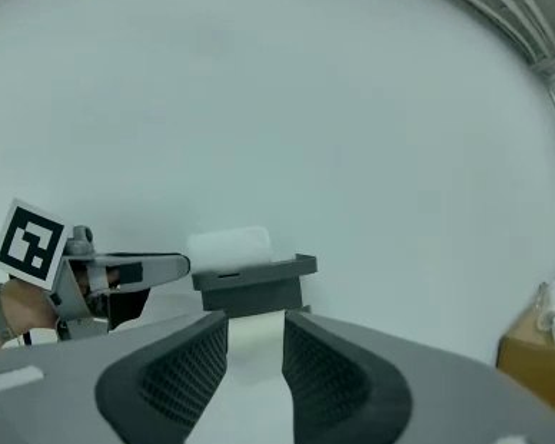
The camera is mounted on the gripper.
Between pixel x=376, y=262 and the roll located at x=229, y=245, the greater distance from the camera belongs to pixel x=376, y=262.
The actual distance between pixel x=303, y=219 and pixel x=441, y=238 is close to 379 mm.
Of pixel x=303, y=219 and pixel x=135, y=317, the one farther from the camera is pixel x=303, y=219.
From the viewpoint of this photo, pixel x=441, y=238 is 486 mm away.
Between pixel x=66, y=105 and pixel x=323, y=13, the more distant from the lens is pixel x=323, y=13.
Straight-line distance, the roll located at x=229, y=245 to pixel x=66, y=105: 451 mm.
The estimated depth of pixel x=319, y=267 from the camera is 395 mm.
